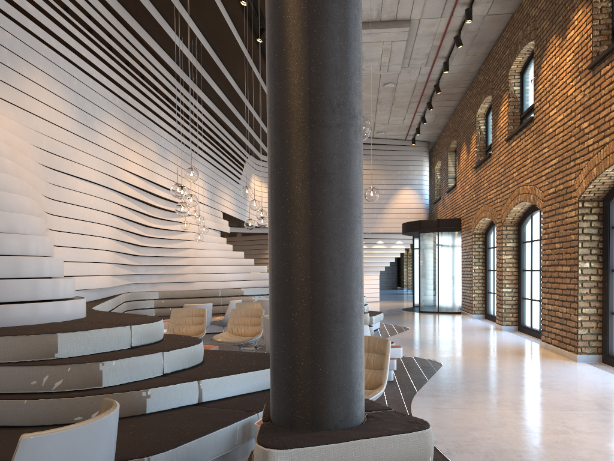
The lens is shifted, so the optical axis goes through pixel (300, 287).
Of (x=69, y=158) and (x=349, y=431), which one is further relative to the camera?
(x=69, y=158)

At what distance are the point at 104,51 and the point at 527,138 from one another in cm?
708

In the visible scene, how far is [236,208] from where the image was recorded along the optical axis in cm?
1560

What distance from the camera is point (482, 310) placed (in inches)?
545

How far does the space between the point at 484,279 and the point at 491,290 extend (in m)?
0.51

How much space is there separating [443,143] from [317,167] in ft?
58.1

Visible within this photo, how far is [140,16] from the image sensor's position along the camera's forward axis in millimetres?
8504

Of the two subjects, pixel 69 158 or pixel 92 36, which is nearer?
pixel 69 158

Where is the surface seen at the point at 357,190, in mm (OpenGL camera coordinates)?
(214, 366, -1992)

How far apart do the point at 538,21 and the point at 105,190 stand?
7435mm

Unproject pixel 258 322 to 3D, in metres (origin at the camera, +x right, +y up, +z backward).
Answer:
(-0.60, -0.49, -7.52)

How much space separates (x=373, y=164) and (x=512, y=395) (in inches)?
609

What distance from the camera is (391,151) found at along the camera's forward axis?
19.7 meters

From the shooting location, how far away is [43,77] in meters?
6.04

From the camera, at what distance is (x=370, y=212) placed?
19.8 metres

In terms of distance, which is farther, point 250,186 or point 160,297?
point 250,186

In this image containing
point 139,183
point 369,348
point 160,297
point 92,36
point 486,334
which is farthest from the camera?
point 160,297

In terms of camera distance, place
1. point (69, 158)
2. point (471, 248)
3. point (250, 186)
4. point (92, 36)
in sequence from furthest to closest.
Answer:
point (250, 186)
point (471, 248)
point (92, 36)
point (69, 158)

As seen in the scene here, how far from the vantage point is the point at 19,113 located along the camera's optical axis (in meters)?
5.61

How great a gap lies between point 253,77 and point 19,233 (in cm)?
905

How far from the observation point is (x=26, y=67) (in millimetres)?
5719

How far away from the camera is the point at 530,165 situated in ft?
30.0

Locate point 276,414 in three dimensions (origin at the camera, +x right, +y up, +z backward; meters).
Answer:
(-0.09, -0.48, -2.02)
